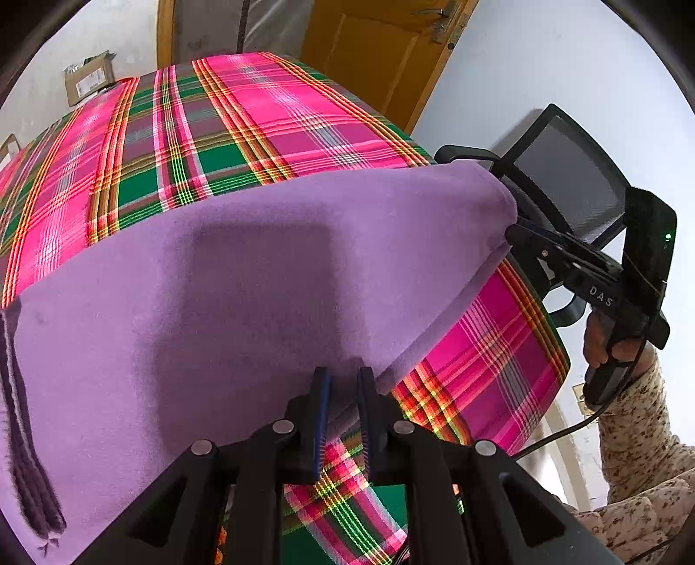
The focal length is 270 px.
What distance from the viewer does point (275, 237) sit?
0.138 metres

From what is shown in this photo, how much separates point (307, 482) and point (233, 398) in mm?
61

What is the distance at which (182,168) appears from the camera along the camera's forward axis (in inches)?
6.64

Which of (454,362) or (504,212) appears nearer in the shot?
(454,362)

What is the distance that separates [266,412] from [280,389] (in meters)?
0.013

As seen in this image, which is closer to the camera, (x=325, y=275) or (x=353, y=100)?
(x=325, y=275)

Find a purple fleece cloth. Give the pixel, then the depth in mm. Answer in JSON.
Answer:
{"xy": [261, 270], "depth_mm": 131}

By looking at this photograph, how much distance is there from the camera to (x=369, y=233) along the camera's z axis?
16.3 centimetres

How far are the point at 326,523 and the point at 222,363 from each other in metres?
0.094

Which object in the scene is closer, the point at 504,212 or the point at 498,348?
the point at 498,348

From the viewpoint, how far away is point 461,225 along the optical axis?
19.0cm

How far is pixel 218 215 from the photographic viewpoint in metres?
0.129

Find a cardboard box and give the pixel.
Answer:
[89,81]

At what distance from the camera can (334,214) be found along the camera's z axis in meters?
0.156

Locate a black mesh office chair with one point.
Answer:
(565, 174)

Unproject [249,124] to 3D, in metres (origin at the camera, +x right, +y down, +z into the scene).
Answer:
(-0.097, -0.183, 0.212)

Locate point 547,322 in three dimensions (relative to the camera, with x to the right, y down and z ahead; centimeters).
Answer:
(19.1, 1.6, 19.8)

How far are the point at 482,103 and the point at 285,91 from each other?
0.821m

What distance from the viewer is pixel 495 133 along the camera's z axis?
70.7 cm

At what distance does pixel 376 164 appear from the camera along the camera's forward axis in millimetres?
223
